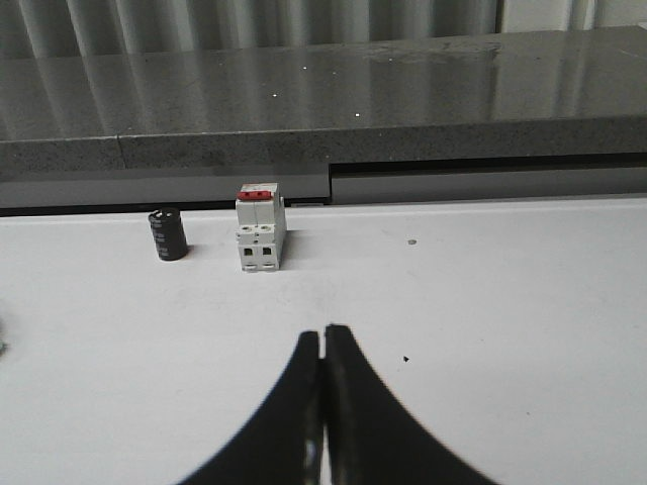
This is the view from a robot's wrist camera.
Operator: Seen from the camera, which is farther off, the spot at pixel column 370, row 251 or the spot at pixel column 350, row 307?
A: the spot at pixel column 350, row 307 B: the spot at pixel column 370, row 251
Robot: B
Operator: Guess how far the spot at pixel column 29, row 316 is from the lens.
A: 33.2 inches B: 17.3 inches
Robot: B
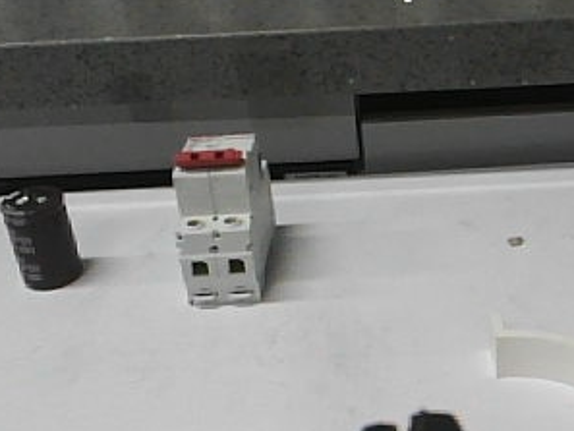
Operator: Seen from the camera, which is farther off, the spot at pixel column 294, row 28 or the spot at pixel column 495, row 379?
A: the spot at pixel column 294, row 28 B: the spot at pixel column 495, row 379
Robot: A
Operator: Guess how far the spot at pixel column 555, row 180 is from the lens.
A: 21.9 inches B: 35.0 inches C: 90.0 inches D: 56.1 inches
Robot: A
